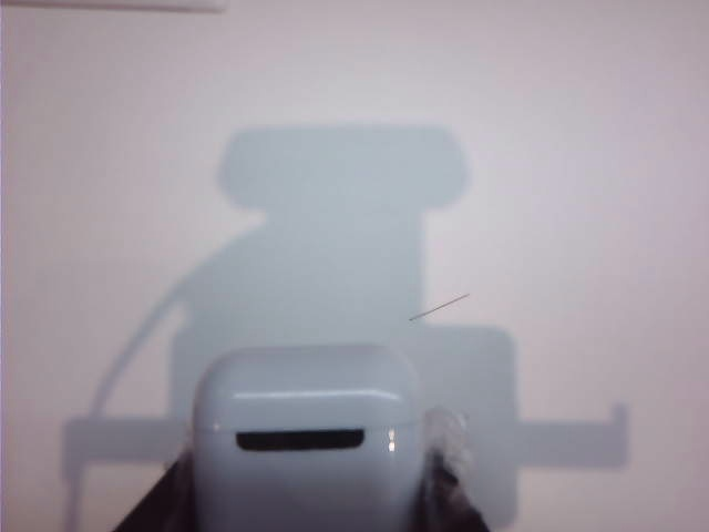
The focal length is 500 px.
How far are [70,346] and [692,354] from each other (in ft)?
0.685

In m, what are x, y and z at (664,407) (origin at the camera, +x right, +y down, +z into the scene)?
(0.100, 0.047, 0.167)

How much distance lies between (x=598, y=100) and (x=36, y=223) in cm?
20.0

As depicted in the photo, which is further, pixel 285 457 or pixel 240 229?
pixel 240 229

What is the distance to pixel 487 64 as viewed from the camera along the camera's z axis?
0.178 metres

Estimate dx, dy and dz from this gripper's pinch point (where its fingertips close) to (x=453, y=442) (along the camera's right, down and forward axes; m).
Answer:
(0.039, 0.021, 0.070)

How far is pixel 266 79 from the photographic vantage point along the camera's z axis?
179 millimetres

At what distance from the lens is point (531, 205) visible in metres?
0.173

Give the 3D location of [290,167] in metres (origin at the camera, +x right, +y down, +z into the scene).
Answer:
(-0.024, -0.034, 0.176)

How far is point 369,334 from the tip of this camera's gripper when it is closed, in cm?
7.7

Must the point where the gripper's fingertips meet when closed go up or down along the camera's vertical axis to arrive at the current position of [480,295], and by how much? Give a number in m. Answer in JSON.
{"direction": "up", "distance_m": 0.027}

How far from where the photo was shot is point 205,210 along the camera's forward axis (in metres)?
0.175

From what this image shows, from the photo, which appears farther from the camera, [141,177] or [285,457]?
[141,177]

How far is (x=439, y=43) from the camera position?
179 millimetres

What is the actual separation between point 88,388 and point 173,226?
61mm

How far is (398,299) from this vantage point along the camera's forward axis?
0.171 m

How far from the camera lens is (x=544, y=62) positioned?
0.582 feet

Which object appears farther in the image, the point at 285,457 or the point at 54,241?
the point at 54,241

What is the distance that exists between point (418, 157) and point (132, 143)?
100 mm

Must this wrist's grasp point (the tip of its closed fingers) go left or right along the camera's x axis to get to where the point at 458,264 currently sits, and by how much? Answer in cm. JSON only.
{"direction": "right", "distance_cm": 4.2}

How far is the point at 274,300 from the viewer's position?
0.172 metres

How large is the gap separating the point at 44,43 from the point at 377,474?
0.190 metres

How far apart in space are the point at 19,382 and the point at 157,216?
0.073 m

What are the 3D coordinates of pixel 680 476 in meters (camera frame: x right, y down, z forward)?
(0.105, 0.069, 0.165)

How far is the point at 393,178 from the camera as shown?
175 millimetres
